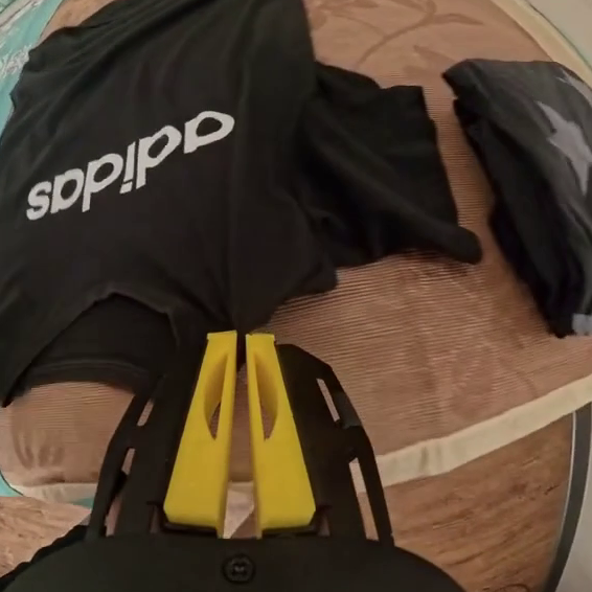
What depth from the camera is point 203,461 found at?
0.062 meters

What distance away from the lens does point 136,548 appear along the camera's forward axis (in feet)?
0.116

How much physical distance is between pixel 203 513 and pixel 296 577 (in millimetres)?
26

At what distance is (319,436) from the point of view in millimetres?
74

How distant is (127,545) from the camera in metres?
0.035

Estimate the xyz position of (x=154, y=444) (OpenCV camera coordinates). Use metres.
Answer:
(-0.036, 0.038, 0.063)

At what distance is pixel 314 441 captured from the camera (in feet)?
0.239

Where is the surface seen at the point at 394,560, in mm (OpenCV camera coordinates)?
(23, 50, 42)

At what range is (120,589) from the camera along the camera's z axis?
27mm

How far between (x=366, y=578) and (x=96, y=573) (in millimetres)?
51

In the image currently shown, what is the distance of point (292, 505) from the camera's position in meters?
0.056

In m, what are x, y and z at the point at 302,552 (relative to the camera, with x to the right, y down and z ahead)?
(0.004, 0.047, 0.042)

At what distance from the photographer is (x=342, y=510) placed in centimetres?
5.6

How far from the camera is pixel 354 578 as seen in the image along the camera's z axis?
0.124 feet
